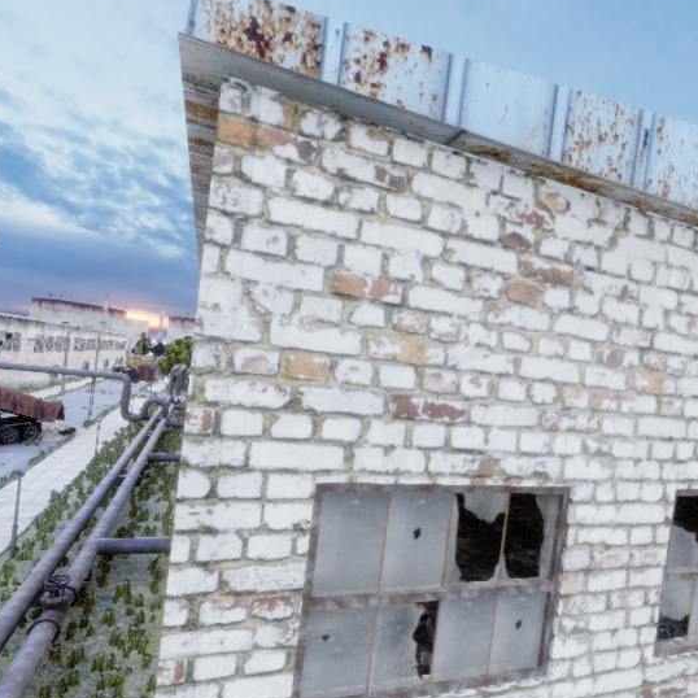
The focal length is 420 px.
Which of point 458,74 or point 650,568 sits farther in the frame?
point 650,568

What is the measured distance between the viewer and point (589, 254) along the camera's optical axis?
447cm

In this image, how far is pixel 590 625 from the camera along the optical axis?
179 inches

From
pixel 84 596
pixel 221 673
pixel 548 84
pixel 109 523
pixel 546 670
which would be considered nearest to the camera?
pixel 221 673

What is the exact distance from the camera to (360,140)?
143 inches

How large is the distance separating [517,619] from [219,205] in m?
8.28

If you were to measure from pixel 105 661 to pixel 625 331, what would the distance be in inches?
565

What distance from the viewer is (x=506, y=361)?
13.6 ft

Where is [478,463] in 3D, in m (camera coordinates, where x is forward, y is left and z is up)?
(4.03, -1.27, -1.14)

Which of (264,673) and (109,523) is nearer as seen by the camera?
(264,673)

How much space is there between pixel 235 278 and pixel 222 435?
1243 mm

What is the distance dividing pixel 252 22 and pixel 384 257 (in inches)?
74.7

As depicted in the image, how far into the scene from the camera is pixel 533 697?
4.29 m

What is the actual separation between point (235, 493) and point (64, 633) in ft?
44.3

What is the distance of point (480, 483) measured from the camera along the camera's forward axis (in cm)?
404

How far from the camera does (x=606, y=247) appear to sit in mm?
4540

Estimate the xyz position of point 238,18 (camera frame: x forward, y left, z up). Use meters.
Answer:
(3.01, 0.77, 2.27)

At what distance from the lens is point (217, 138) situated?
10.7 feet

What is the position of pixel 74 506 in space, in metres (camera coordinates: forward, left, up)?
(20.82, 14.16, -8.17)

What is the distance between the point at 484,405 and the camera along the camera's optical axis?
405 cm

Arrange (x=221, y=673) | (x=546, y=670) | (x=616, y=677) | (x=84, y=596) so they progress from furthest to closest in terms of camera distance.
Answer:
1. (x=84, y=596)
2. (x=616, y=677)
3. (x=546, y=670)
4. (x=221, y=673)

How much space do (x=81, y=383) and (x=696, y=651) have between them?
86.0 metres

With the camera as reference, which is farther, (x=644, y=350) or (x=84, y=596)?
(x=84, y=596)
